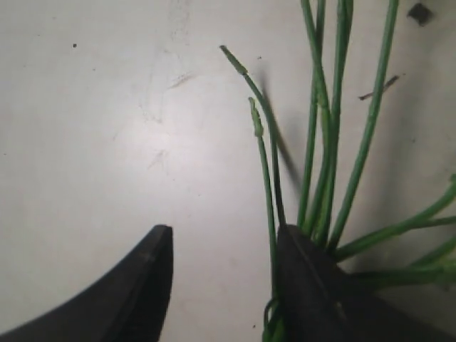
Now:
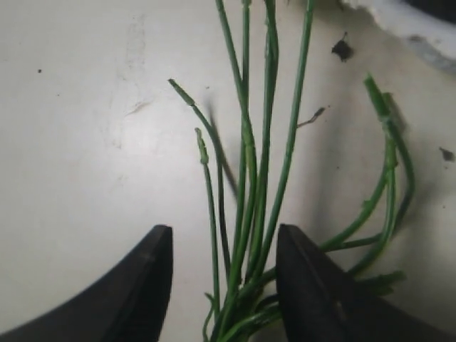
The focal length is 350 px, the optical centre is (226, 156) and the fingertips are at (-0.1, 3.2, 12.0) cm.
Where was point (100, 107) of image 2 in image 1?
[139, 82]
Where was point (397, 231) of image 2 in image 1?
out of view
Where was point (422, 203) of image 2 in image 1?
out of view
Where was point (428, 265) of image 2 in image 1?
out of view
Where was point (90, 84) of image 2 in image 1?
[129, 57]
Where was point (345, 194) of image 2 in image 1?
[421, 169]
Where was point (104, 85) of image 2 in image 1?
[144, 58]
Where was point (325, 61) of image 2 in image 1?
[400, 26]
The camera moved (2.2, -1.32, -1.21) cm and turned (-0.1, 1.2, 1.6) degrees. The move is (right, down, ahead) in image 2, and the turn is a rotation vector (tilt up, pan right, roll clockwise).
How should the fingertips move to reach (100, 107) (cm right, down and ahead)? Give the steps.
In image 1: (139, 82)
Lens distortion: small
Corrected for the turn = (139, 82) rotated by (0.1, -1.2, -1.6) degrees = (129, 84)
Parallax in x = 129 - 100 = 29 px
Pixels from centre = 129 - 226 = -97 px
Depth = (focal length * move right - pixels from centre * move ahead) / parallax = (350 * 2.2 - (-97) * (-1.21)) / 29 = (770 - 117.37) / 29 = 652.63 / 29 = 22.5 cm
Right of the camera = (x - centre x) * depth / focal length = (100 - 226) * 22.5 / 350 = -8.1 cm
Down from the camera = (y - centre y) * depth / focal length = (107 - 156) * 22.5 / 350 = -3.1 cm
Offset = (right, down, depth) - fingertips = (-8.1, -3.1, 22.5) - (-0.1, 3.2, 12.0) = (-8.0, -6.3, 10.5) cm
Is that point where the fingertips would close? no
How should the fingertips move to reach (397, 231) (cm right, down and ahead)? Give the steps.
In image 1: out of view, so can't triangulate
Depth by eye: about 13.9 cm
Right of the camera = (x - centre x) * depth / focal length = (397 - 226) * 13.9 / 350 = 6.8 cm
Down from the camera = (y - centre y) * depth / focal length = (231 - 156) * 13.9 / 350 = 3.0 cm
Offset = (right, down, depth) - fingertips = (6.8, 3.0, 13.9) - (-0.1, 3.2, 12.0) = (6.9, -0.2, 1.9) cm
Is that point where the fingertips would close? no
